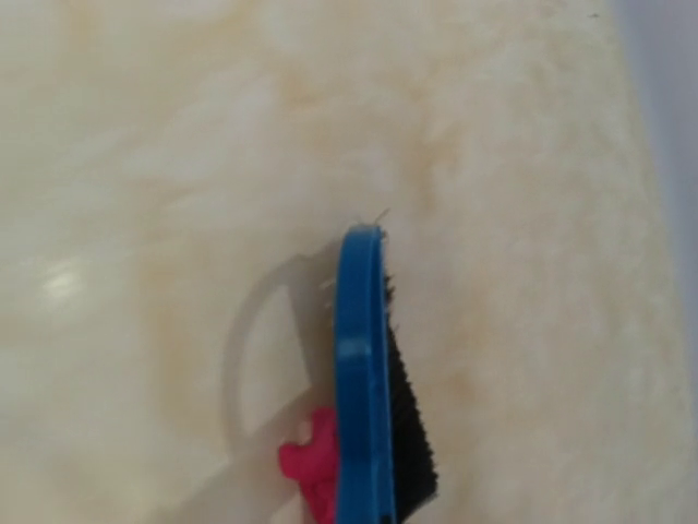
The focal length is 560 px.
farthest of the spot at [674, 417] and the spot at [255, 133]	the spot at [674, 417]
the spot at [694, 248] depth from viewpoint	0.35 m
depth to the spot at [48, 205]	0.13 m
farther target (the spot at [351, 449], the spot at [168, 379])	the spot at [168, 379]
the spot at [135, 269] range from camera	0.15 m
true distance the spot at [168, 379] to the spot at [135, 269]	0.03 m
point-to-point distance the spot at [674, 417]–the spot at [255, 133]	0.30 m
